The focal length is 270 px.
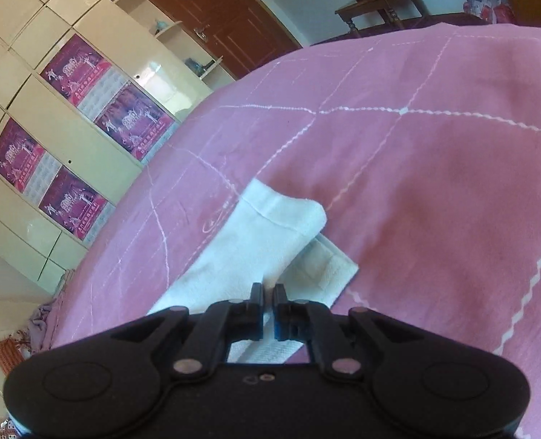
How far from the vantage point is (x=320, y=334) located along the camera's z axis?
0.074 meters

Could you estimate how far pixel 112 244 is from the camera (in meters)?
0.661

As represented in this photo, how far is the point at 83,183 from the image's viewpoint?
1.602 m

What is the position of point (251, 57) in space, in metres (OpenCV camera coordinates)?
(-0.187, -1.612, 2.327)

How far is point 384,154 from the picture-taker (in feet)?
0.622

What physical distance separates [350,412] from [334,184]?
7.13 inches

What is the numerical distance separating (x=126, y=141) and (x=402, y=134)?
192.9 cm

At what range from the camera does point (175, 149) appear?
781mm

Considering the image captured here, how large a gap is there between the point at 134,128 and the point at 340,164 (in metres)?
1.881

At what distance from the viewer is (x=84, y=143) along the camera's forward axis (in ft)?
4.998

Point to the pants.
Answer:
[260, 248]

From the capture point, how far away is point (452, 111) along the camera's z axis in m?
0.165

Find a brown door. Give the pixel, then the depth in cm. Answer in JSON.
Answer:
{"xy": [221, 21], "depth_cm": 207.2}

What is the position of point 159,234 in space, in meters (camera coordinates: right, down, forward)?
(-0.186, 0.024, 0.428)

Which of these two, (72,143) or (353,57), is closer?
(353,57)

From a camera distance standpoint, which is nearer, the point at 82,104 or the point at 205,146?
the point at 205,146

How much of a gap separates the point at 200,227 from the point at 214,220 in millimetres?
32

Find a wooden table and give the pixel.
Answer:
(379, 7)

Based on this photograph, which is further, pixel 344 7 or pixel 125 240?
pixel 344 7

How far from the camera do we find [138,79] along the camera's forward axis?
1.570m
